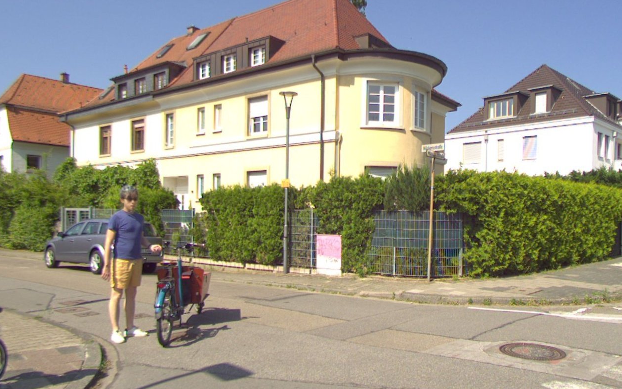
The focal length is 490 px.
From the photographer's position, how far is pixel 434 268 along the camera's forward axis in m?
10.8

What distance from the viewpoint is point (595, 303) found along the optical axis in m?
8.25

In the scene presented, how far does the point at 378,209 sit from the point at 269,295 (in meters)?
3.37

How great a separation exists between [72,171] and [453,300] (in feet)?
92.4

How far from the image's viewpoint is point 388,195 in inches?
434

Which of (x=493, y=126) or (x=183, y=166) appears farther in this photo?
(x=493, y=126)

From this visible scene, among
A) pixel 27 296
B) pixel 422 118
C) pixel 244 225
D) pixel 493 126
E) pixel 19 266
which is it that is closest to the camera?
pixel 27 296

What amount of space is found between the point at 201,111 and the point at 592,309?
66.5 ft

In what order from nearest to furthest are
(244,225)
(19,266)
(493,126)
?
(244,225) → (19,266) → (493,126)

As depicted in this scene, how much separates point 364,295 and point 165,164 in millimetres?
18411

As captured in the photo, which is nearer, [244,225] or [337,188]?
[337,188]

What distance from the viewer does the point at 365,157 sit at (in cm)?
1831

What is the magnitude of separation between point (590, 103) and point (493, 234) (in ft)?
101

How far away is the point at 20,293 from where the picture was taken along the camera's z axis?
33.1 ft

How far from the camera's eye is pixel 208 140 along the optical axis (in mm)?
23534

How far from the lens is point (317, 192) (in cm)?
1245

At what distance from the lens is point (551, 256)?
12.8 metres

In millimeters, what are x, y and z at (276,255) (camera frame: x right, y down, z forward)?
(-918, 1600, 13360)

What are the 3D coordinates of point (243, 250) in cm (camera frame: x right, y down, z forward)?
(-188, 153, 1412)

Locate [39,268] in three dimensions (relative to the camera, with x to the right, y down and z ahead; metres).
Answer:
(-7.93, 2.11, 15.04)

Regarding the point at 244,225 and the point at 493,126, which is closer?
the point at 244,225

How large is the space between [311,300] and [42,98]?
41.5 m

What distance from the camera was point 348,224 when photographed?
38.7ft
